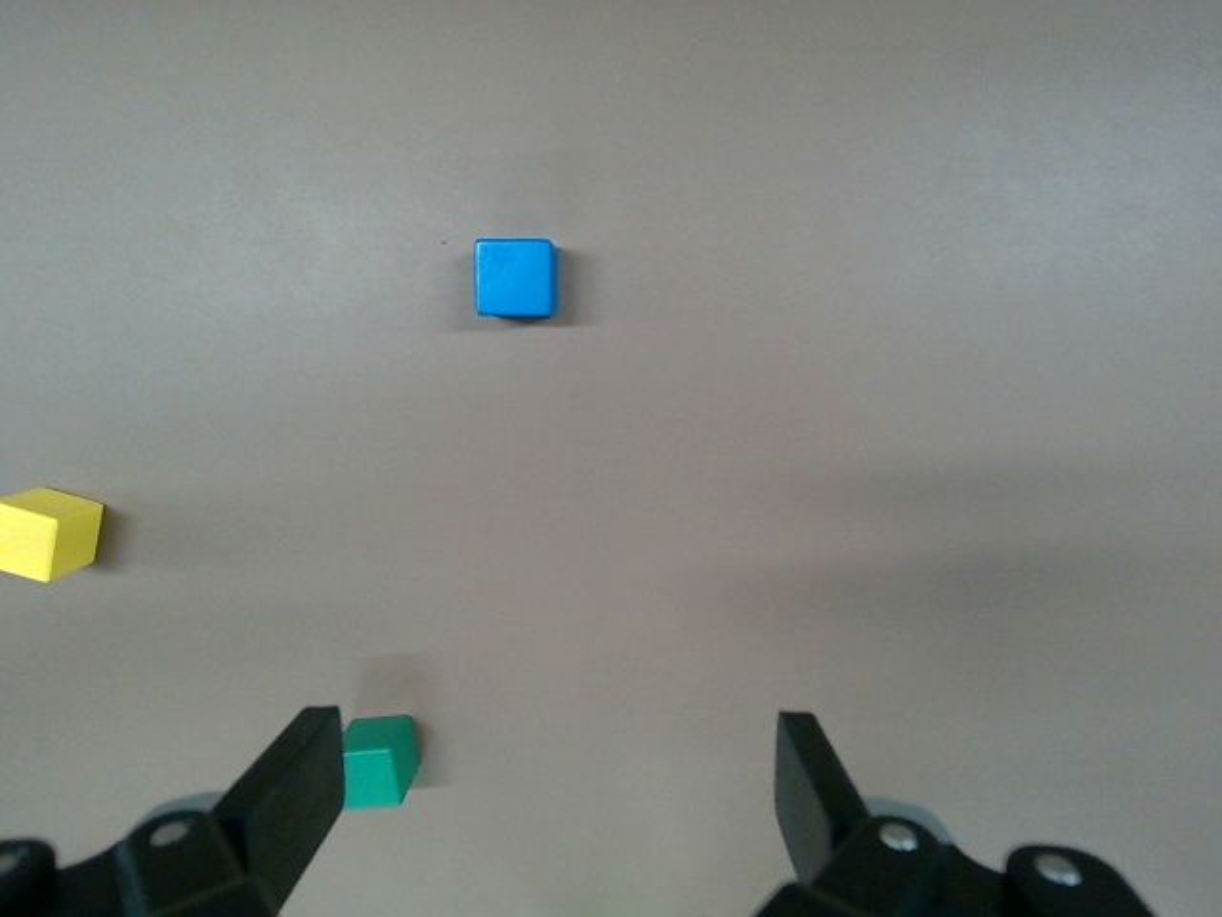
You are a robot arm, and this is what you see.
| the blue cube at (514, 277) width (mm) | 54 |
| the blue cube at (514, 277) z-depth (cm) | 47.9 |
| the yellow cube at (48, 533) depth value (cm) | 51.6 |
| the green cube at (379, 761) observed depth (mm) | 547 |
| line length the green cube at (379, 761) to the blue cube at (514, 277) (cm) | 36.6 |
